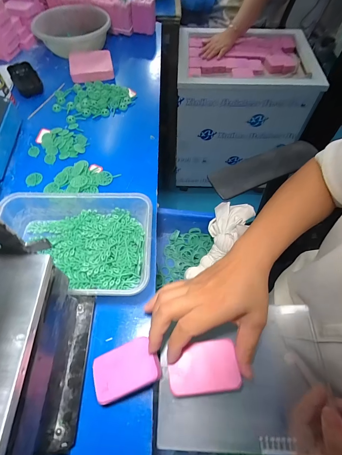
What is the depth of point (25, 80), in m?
0.553
